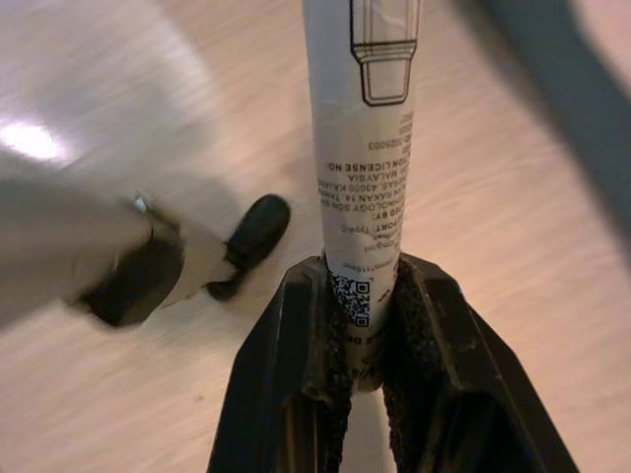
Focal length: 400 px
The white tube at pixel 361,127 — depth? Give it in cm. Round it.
Approximately 6cm

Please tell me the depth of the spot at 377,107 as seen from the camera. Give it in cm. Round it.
Approximately 6cm

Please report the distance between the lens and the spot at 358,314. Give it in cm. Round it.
Approximately 8cm

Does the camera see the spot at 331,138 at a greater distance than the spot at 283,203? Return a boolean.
False

